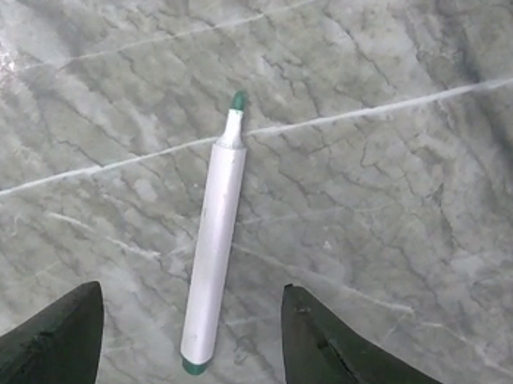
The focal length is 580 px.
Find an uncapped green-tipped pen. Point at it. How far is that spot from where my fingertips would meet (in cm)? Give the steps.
Where the fingertips would meet: at (188, 298), depth ≈ 14.9 cm
Uncapped green-tipped pen: at (213, 244), depth ≈ 22.0 cm
Ahead = object depth - fingertip depth = 22.0 - 14.9 = 7.1 cm
Right of the fingertips ≈ 0.7 cm
Down from the fingertips ≈ -1.1 cm
Straight-line distance = sqrt(ahead^2 + right^2 + down^2) = sqrt(7.1^2 + 0.7^2 + (-1.1)^2) = 7.2 cm
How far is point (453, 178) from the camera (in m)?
0.221
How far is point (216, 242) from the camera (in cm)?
22.0
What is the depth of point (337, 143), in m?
0.217
